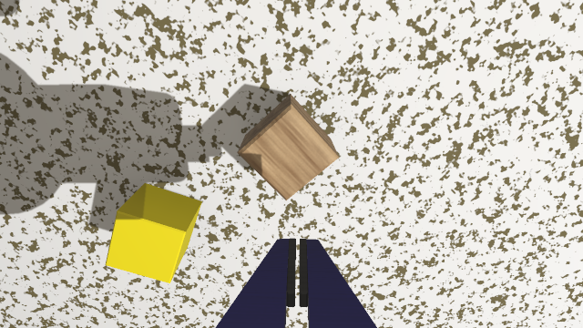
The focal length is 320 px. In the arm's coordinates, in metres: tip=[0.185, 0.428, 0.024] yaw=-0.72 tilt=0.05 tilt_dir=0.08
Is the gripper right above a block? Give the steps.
Block: at (288, 148)
Spot straight below the gripper: (294, 172)
Error right in the image ≈ -0.002 m
Error up in the image ≈ 0.021 m
Image right, in the arm's axes = (cos(yaw), sin(yaw)) = (cos(-0.72), sin(-0.72)) = (0.752, -0.659)
Image up, in the arm's axes = (-sin(yaw), cos(yaw)) = (0.659, 0.752)
Move = error right × image right + error up × image up = -0.002 × (0.752, -0.659) + 0.021 × (0.659, 0.752) = (0.012, 0.017) m
Goal = tip + move = (0.185, 0.428) + (0.012, 0.017) = (0.197, 0.445) m
Distance to move = √(0.012² + 0.017²) = 0.021 m
Lined up (within 0.02 m)? 0.021 ≥ 0.02, so no
